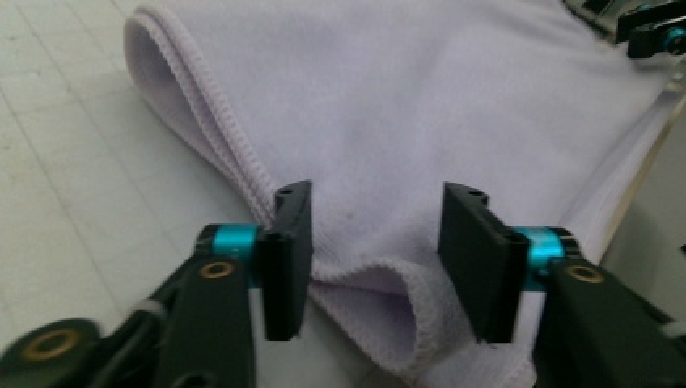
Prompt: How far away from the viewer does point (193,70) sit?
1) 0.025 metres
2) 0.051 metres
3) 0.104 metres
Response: 3)

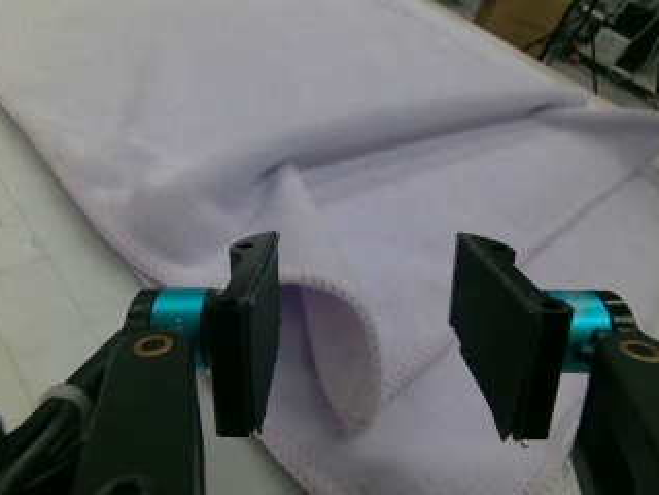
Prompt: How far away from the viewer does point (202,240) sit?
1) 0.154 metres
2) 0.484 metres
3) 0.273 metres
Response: 1)

